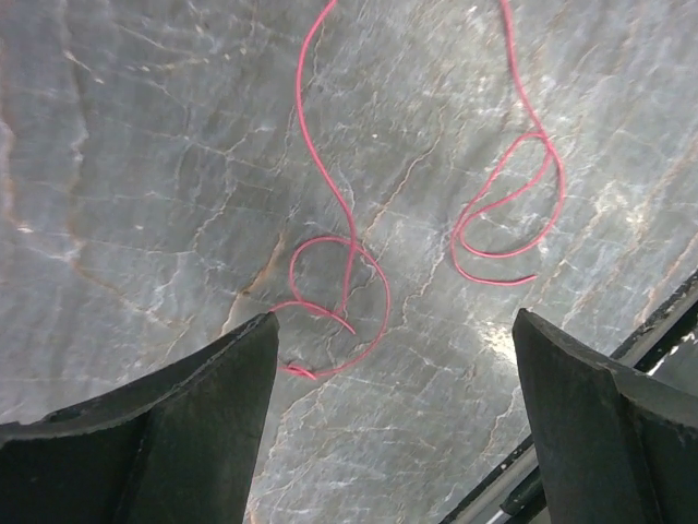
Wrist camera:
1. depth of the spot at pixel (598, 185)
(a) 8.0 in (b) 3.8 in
a
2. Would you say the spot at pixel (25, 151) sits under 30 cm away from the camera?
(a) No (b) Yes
b
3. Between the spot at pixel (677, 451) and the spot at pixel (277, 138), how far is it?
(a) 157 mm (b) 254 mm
a
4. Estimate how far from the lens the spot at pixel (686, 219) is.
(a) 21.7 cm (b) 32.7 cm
a
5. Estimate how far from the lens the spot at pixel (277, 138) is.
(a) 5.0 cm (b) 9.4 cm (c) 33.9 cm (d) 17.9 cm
d
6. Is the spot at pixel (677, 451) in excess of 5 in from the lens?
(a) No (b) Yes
a
